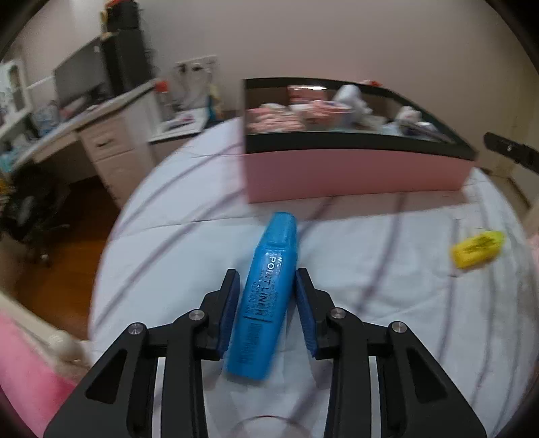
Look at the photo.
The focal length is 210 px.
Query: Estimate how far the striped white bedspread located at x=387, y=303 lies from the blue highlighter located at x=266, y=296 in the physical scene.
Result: About 7.5 cm
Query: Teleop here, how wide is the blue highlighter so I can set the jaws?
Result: About 2.5 cm
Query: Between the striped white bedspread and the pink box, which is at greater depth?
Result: The pink box
